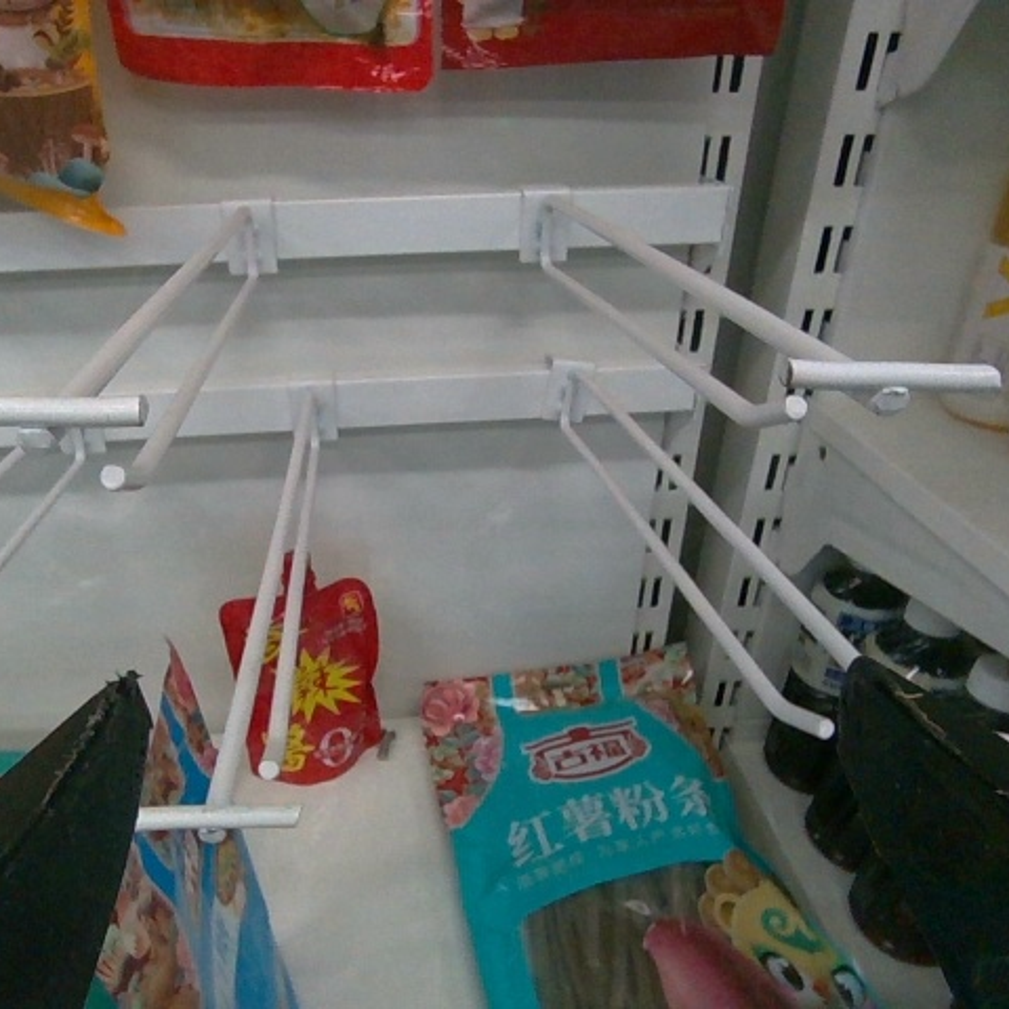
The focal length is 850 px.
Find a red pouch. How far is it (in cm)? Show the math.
Location: (488, 32)
Endpoints: (444, 34), (778, 34)
Apparent span = 778 - 444 = 334 px
Actual span ≈ 15.1 cm
Distance = focal length × actual span / apparent span = 850 × 15.1 / 334 = 38.4 cm
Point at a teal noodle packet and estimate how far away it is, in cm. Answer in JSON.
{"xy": [614, 888], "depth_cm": 45.7}
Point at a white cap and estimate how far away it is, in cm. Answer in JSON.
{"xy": [1003, 684], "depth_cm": 42.7}
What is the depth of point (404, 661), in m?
0.616
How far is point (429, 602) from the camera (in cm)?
59.5
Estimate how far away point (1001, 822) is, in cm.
7.6
